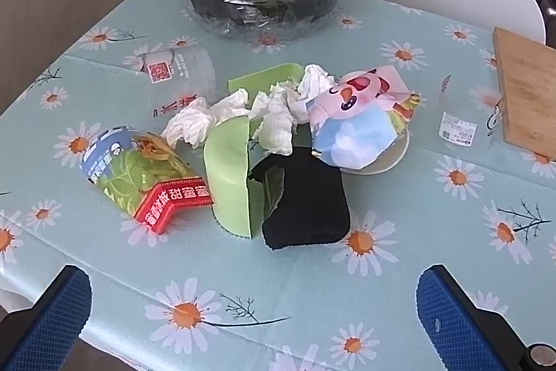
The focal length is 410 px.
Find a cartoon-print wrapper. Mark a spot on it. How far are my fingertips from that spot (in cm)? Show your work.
Where the fingertips would meet: at (251, 261), depth ≈ 13.1 cm
Cartoon-print wrapper: at (130, 165), depth ≈ 33.5 cm
Ahead = object depth - fingertip depth = 33.5 - 13.1 = 20.4 cm
Right of the fingertips ≈ -10.3 cm
Down from the fingertips ≈ -2.6 cm
Straight-line distance = sqrt(ahead^2 + right^2 + down^2) = sqrt(20.4^2 + (-10.3)^2 + (-2.6)^2) = 23.0 cm
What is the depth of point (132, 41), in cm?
53.9
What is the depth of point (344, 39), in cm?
52.9
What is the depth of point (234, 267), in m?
0.324
